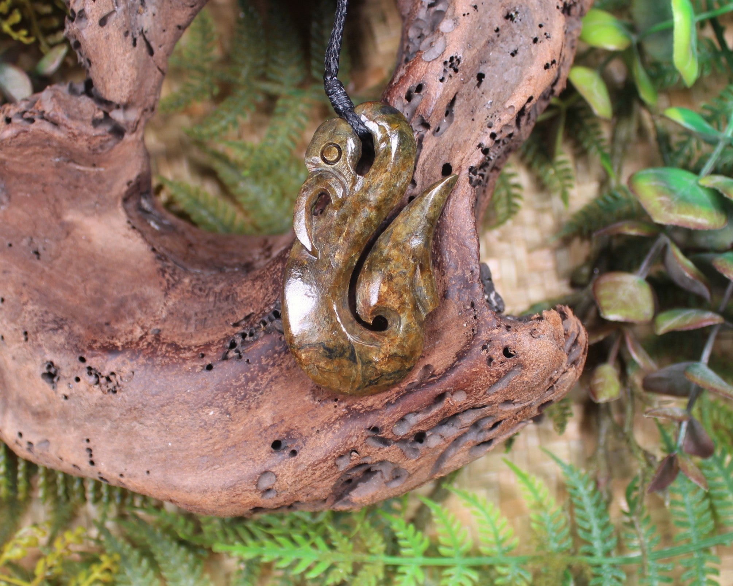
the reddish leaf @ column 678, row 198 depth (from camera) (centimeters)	17
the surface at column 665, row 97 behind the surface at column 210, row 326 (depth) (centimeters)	4
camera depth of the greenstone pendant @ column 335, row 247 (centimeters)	15
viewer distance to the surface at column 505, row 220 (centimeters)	20
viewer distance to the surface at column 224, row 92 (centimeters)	21
